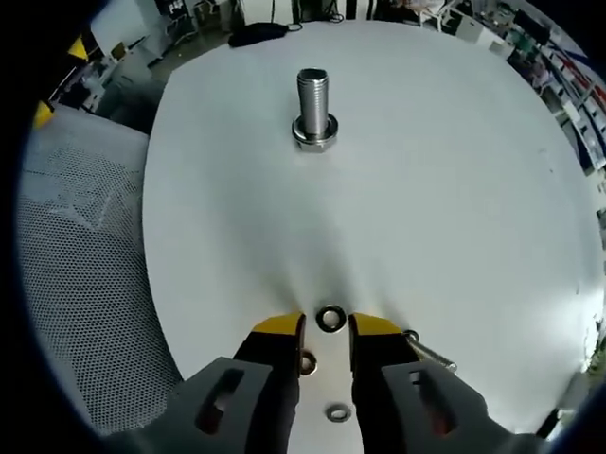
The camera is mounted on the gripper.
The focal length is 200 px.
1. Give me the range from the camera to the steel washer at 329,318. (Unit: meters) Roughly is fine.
0.12 meters
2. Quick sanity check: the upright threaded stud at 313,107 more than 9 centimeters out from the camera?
yep
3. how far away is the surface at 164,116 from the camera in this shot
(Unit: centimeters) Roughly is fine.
19 centimeters
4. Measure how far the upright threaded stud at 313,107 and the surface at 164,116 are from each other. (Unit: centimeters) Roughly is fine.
23 centimeters
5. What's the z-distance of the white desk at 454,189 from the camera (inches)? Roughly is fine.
6 inches
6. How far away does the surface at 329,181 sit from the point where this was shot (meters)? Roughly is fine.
0.15 meters
